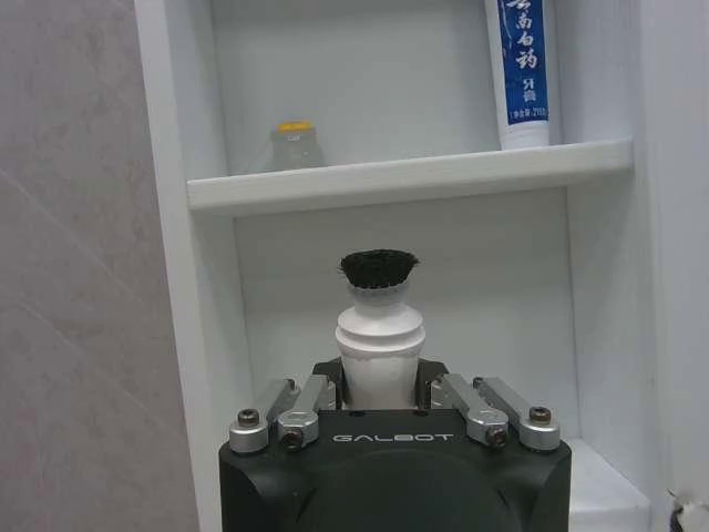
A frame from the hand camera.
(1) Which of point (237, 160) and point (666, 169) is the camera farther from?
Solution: point (237, 160)
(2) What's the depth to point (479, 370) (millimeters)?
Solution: 360
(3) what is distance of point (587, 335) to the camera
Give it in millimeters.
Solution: 328
